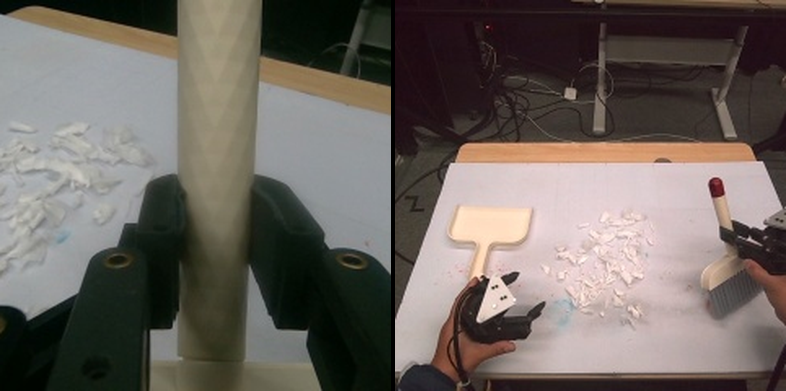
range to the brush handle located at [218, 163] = 89 mm
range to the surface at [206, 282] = 95 mm
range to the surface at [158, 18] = 1478 mm
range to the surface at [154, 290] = 78 mm
